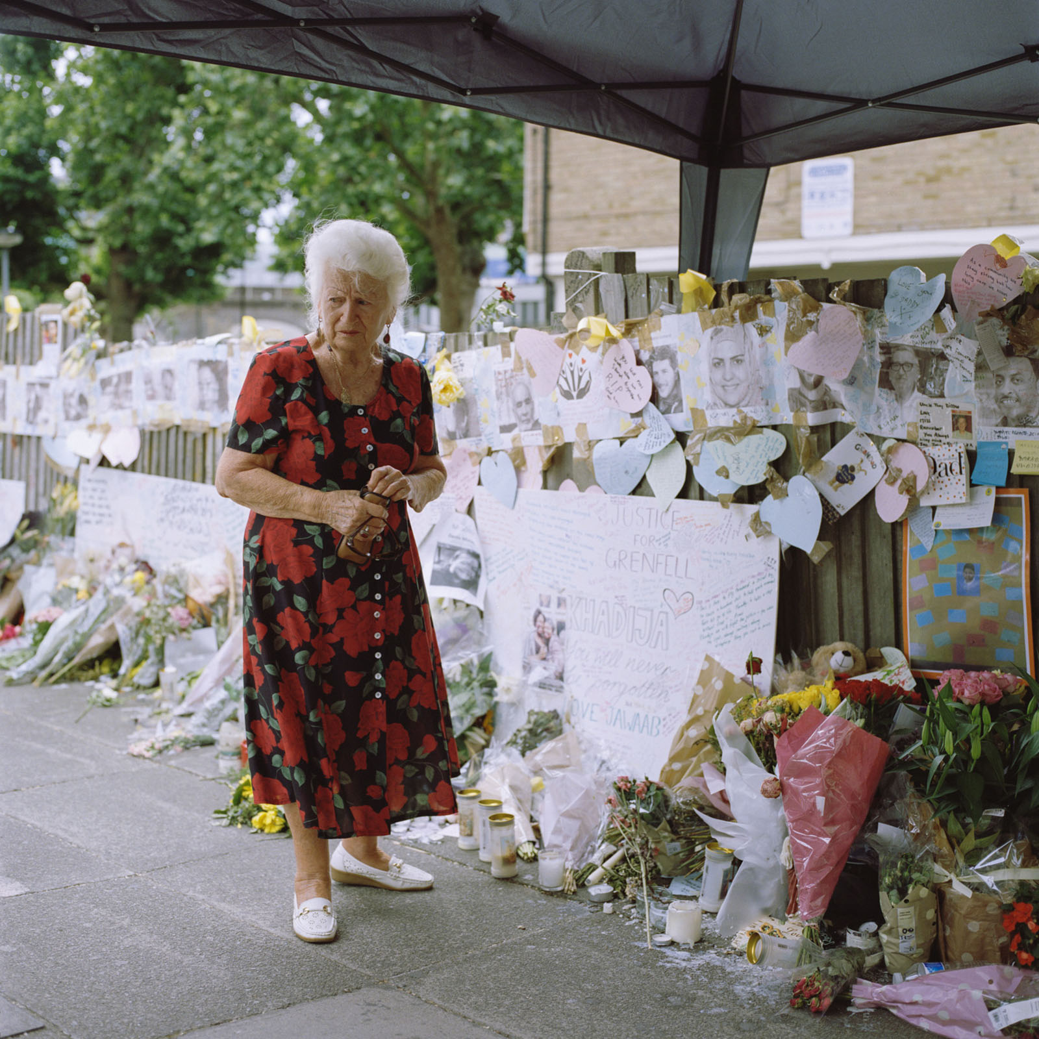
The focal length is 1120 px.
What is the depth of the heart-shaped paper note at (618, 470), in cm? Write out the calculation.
Edges: (592, 460), (650, 460)
True size ≈ 21.3 cm
Size in the image = 650 - 592 = 58 px
Distance = focal length * true size / size in the image = 1120 * 21.3 / 58 = 411.3 cm
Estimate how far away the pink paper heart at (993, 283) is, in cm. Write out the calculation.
Edges: (974, 245), (974, 320)
True size ≈ 21.1 cm
Size in the image = 320 - 245 = 75 px
Distance = focal length * true size / size in the image = 1120 * 21.1 / 75 = 315.1 cm
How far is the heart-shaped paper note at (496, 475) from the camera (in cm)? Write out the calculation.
Edges: (495, 452), (509, 508)
True size ≈ 23.9 cm
Size in the image = sqrt((509 - 495)^2 + (508 - 452)^2) = 58 px
Distance = focal length * true size / size in the image = 1120 * 23.9 / 58 = 461.5 cm
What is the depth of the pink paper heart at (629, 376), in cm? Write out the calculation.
Edges: (626, 339), (626, 412)
True size ≈ 26.2 cm
Size in the image = 412 - 339 = 73 px
Distance = focal length * true size / size in the image = 1120 * 26.2 / 73 = 402.0 cm
